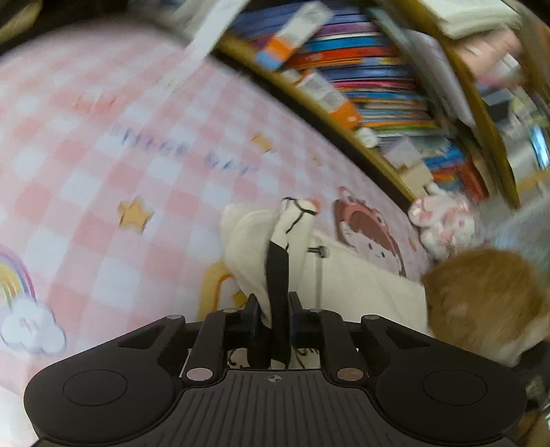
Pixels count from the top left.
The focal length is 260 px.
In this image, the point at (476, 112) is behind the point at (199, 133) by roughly 15.4cm.
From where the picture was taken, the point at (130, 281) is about 13.6cm away.
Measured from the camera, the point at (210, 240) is 18.9cm away.
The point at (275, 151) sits 31.3cm from the camera.
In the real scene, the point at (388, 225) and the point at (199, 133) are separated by 38.0cm, point to point.
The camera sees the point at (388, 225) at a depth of 46.2cm.
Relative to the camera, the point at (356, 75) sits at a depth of 42.6cm.
